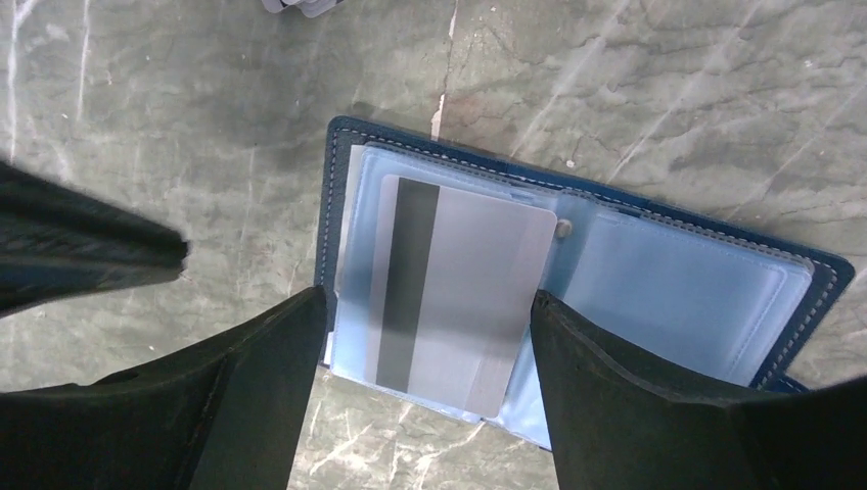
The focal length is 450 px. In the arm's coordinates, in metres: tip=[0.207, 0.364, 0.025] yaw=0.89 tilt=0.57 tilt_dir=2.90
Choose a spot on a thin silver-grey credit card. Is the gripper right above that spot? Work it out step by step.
Thin silver-grey credit card: at (461, 247)
Going straight down, the gripper lands at: (425, 296)
Gap right in the image: about 0.012 m
Gap up in the image: about 0.019 m
Image right, in the arm's axes = (cos(yaw), sin(yaw)) = (cos(0.89), sin(0.89)) = (0.629, 0.777)
Image up, in the arm's axes = (-sin(yaw), cos(yaw)) = (-0.777, 0.629)
Move = gap right * image right + gap up * image up = 0.012 * (0.629, 0.777) + 0.019 * (-0.777, 0.629) = (-0.007, 0.021) m
Goal = tip + move = (0.207, 0.364) + (-0.007, 0.021) = (0.200, 0.385) m
Length of the move = sqrt((-0.007)^2 + 0.021^2) = 0.022 m
Lined up (within 0.02 m)? 0.022 >= 0.02, so no
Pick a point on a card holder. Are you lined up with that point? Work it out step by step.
Card holder: at (715, 293)
Going straight down, the gripper lands at: (425, 296)
Gap right in the image: about 0.090 m
Gap up in the image: about 0.007 m
Image right, in the arm's axes = (cos(yaw), sin(yaw)) = (cos(0.89), sin(0.89)) = (0.629, 0.777)
Image up, in the arm's axes = (-sin(yaw), cos(yaw)) = (-0.777, 0.629)
Move = gap right * image right + gap up * image up = 0.090 * (0.629, 0.777) + 0.007 * (-0.777, 0.629) = (0.051, 0.074) m
Goal = tip + move = (0.207, 0.364) + (0.051, 0.074) = (0.258, 0.438) m
Length of the move = sqrt(0.051^2 + 0.074^2) = 0.090 m
Lined up (within 0.02 m)? 0.090 >= 0.02, so no
